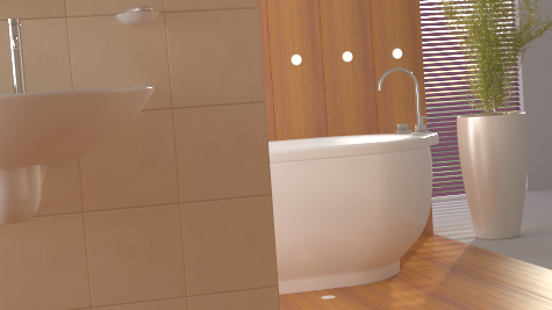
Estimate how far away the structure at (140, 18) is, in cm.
280.0
